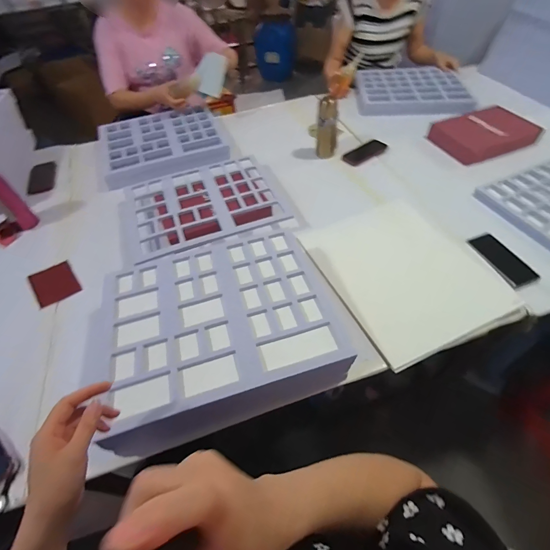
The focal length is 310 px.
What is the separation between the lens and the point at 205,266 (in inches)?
26.66

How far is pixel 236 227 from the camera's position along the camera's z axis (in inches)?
31.98

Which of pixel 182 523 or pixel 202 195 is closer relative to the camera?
pixel 182 523

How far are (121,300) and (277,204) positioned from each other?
0.483m

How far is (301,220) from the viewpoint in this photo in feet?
2.902

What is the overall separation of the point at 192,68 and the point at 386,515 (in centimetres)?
171.2

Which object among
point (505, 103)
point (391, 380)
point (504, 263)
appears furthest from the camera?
point (505, 103)

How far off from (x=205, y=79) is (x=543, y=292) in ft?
4.294

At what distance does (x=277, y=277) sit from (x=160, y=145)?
0.828m

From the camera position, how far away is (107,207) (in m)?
0.984

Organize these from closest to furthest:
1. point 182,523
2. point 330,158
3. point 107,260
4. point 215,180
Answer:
point 182,523, point 107,260, point 215,180, point 330,158

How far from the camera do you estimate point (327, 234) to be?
2.870 feet

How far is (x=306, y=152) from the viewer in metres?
1.132

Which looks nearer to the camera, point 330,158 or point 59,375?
point 59,375

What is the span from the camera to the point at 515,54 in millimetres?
1484

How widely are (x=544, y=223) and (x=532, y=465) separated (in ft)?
3.089

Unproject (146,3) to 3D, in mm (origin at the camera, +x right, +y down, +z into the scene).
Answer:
(-532, -1119, 1267)

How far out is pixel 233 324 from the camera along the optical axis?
571 mm

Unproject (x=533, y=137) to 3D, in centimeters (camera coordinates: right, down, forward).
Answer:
(86.4, -46.0, 102.4)

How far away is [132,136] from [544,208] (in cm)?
137.8

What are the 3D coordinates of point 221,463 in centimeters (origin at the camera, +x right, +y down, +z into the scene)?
(-3.8, 13.3, 21.7)

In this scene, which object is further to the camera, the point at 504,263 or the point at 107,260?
the point at 107,260

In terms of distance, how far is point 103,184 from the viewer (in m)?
1.066
